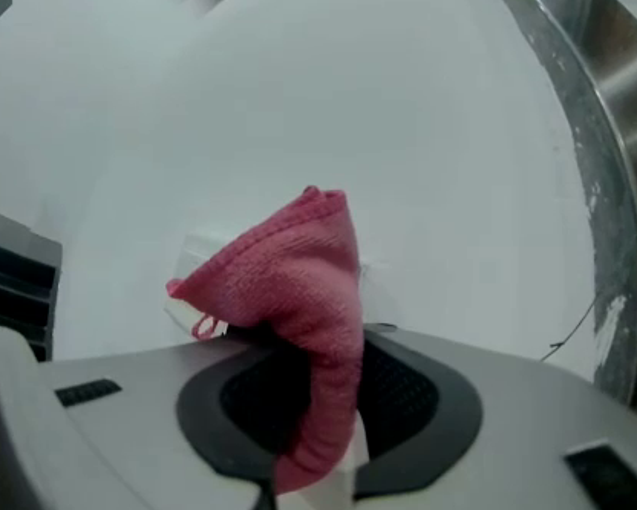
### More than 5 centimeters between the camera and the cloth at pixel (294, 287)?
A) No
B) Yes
B

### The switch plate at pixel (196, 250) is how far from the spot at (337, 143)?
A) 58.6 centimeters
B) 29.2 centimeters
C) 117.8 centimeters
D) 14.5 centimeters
D

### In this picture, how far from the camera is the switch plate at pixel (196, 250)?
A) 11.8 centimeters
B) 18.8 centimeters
B

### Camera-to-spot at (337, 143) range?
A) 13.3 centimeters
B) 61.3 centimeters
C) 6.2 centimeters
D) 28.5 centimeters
A

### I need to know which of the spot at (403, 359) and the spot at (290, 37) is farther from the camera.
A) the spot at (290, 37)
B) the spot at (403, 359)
A

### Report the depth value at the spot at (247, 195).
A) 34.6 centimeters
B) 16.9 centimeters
B

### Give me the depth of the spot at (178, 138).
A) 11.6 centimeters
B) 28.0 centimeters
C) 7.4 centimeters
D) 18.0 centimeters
B

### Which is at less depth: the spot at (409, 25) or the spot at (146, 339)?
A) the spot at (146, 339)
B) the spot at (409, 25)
B

